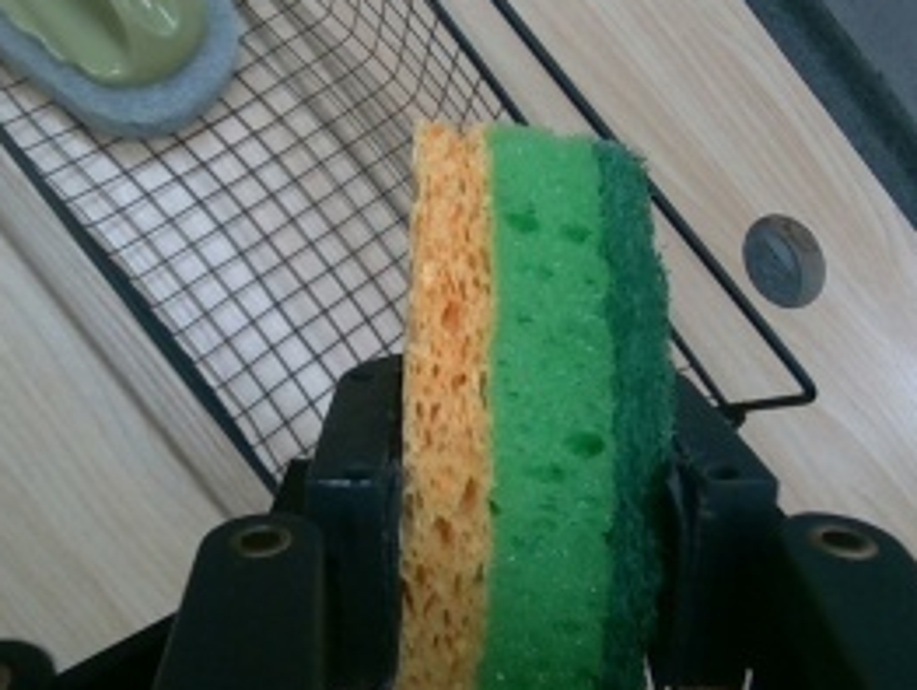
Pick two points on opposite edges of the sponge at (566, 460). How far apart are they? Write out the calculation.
True size ≈ 2.7 cm
Edge pixels: (404, 452), (663, 465)
Size in the image = √((663 − 404)² + (465 − 452)²) = 259 px
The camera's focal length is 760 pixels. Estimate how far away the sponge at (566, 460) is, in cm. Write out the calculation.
Distance = focal length × true size ÷ size in the image = 760 × 2.7 ÷ 259 = 7.9 cm
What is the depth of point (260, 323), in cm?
30.4
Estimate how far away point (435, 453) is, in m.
0.078
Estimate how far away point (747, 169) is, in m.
0.388
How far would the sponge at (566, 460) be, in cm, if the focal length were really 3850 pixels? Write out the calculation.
Distance = focal length × true size ÷ size in the image = 3850 × 2.7 ÷ 259 = 40.1 cm
